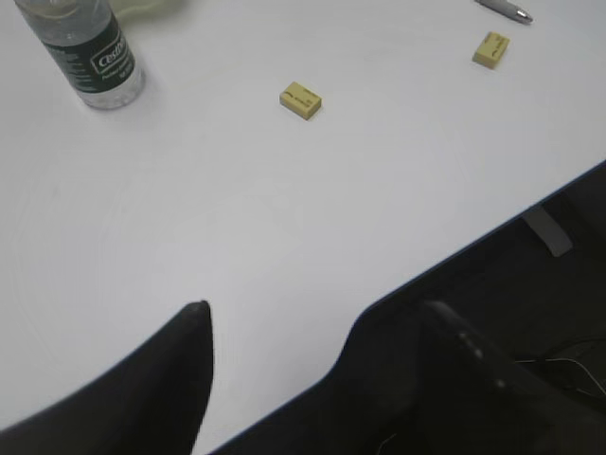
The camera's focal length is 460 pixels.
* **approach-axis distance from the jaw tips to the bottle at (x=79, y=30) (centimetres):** 26.4
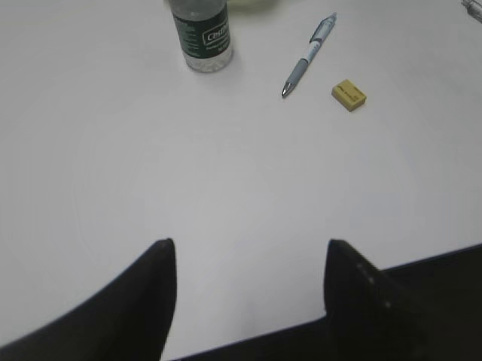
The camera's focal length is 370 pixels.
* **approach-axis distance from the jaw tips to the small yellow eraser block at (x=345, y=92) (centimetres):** 30.7
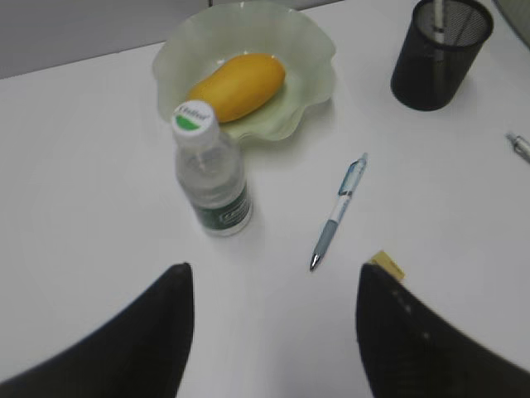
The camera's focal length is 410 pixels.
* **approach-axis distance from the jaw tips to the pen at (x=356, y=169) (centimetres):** 32.4
